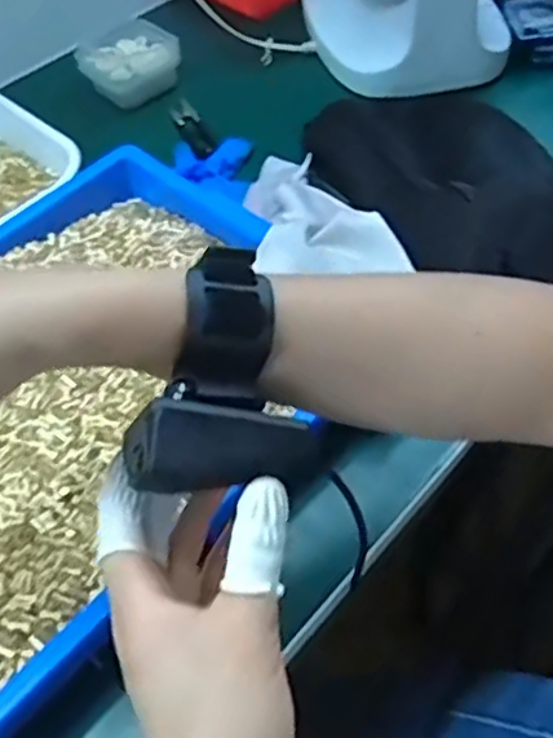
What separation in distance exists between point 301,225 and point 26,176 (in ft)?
0.914

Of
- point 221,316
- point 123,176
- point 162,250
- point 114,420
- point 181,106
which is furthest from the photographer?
point 181,106

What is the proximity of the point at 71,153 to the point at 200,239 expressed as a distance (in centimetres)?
15.3

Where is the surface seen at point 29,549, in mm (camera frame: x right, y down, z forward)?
(-127, 91, 398)

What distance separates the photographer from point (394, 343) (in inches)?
12.20

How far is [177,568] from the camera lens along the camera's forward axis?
1.059ft

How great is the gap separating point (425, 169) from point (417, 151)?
2.8 cm

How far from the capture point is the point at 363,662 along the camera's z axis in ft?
1.959

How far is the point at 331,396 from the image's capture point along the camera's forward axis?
12.69 inches

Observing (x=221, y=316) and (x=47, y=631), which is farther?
(x=47, y=631)

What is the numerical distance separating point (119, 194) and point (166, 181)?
0.061 m

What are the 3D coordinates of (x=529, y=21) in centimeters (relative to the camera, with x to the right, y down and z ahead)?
(24.0, -32.9, 66.1)

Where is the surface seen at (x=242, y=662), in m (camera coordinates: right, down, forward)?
(-0.011, 0.094, 0.257)

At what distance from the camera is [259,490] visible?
27.3cm

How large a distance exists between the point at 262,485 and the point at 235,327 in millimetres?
59

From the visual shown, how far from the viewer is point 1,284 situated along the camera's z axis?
265mm

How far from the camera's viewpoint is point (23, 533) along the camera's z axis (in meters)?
0.405

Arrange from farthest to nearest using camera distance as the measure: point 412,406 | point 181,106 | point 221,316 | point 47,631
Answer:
point 181,106 → point 47,631 → point 412,406 → point 221,316

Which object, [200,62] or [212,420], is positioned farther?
[200,62]

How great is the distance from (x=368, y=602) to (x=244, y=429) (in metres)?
0.383

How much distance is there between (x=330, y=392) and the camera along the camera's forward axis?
0.321 m

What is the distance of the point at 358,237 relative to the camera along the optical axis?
1.583 feet

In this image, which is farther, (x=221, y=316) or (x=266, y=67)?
(x=266, y=67)
